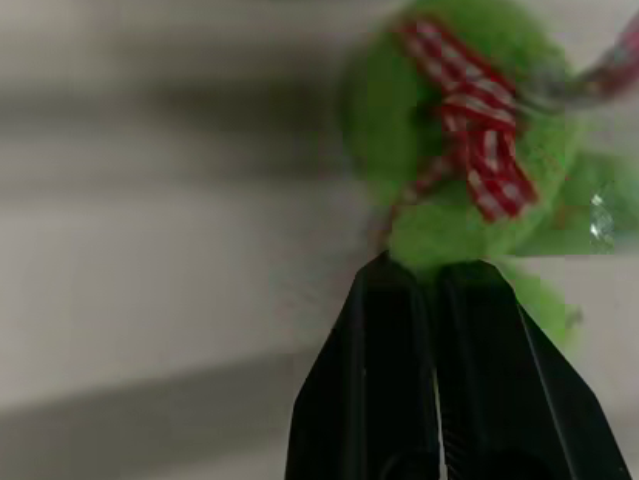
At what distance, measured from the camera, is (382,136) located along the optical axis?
0.089 metres

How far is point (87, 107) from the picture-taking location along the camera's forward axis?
91 mm

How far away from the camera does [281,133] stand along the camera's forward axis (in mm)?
102

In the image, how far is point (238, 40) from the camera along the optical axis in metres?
0.099

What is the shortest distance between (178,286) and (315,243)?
0.024 meters

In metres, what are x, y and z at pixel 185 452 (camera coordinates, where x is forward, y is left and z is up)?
(0.094, 0.020, -0.032)

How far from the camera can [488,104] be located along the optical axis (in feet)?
0.278

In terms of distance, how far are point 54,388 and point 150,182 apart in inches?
1.28

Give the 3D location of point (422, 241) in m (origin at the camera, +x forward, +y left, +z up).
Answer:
(0.085, -0.014, 0.000)

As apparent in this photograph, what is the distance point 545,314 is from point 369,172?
0.040 m

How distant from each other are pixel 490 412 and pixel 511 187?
3.4cm

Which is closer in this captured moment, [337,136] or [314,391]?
[314,391]

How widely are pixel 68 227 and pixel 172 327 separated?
0.83 inches

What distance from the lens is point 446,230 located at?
8.5 cm

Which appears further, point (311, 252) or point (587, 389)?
point (311, 252)

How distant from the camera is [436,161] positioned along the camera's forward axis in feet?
0.280

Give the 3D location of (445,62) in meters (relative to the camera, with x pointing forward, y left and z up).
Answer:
(0.086, -0.018, 0.026)

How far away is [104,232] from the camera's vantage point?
9.2 cm

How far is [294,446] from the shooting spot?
6.6 cm

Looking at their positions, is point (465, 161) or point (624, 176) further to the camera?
point (624, 176)
